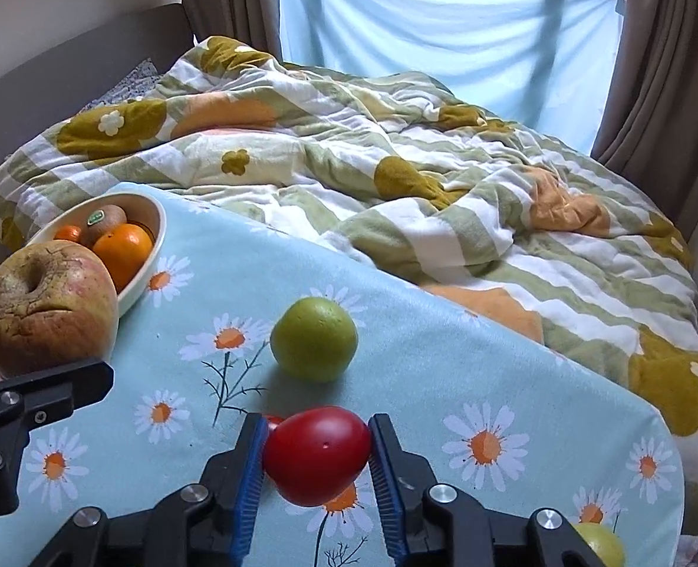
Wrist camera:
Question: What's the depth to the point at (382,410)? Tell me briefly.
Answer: Maybe 21.9 cm.

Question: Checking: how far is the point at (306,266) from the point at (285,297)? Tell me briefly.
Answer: Close to 3.8 cm.

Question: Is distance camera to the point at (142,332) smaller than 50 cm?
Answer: Yes.

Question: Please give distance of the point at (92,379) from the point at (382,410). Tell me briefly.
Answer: Around 16.9 cm.

